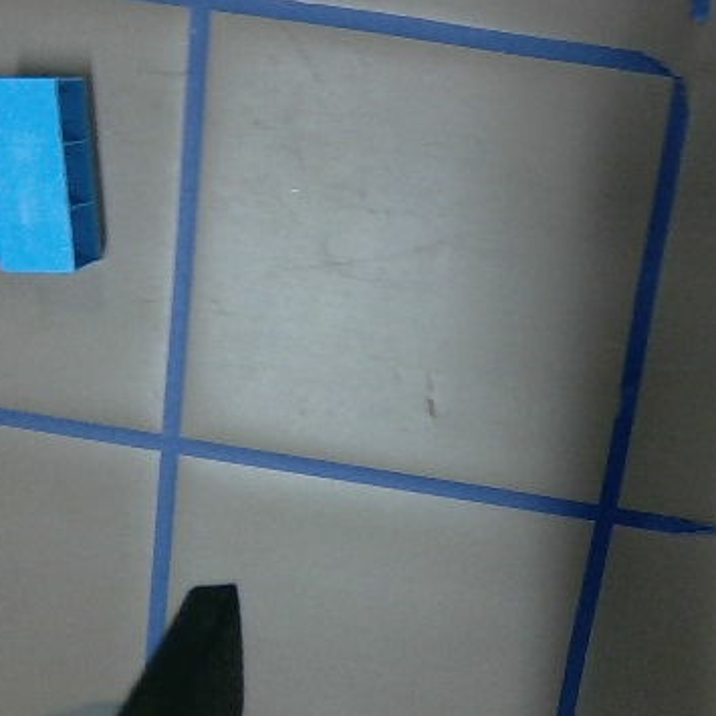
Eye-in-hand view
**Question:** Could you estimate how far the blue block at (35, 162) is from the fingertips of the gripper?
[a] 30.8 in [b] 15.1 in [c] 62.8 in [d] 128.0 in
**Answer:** [b] 15.1 in

